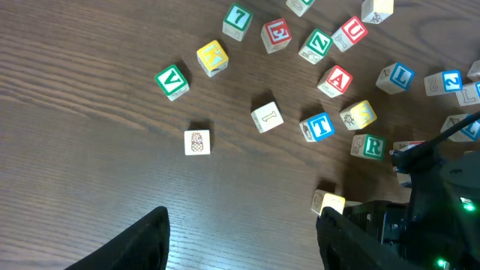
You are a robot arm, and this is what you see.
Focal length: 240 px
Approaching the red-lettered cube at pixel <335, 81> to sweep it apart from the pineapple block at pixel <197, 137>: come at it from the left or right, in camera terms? left
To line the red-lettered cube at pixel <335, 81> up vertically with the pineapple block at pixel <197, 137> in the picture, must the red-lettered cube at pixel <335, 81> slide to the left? yes
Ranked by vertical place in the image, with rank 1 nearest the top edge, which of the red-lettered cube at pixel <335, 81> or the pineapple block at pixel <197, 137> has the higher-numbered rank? the pineapple block
